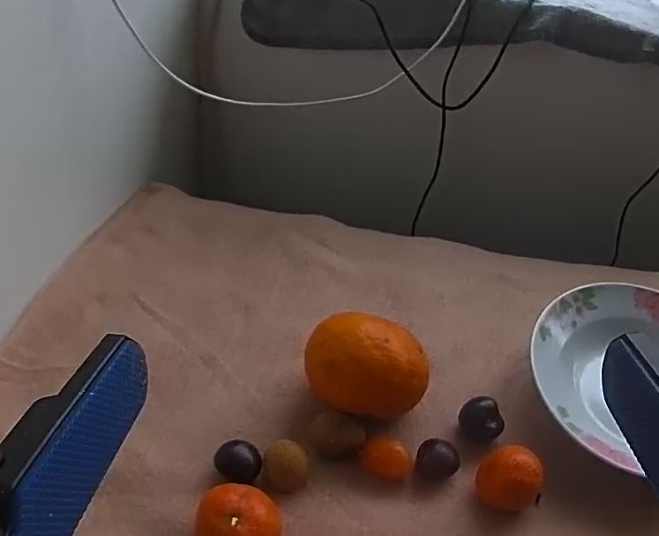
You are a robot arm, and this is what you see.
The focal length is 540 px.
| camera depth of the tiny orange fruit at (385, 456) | 283 millimeters. |
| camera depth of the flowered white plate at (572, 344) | 351 millimeters. |
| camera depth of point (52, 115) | 328 millimeters. |
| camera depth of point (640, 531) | 248 millimeters. |
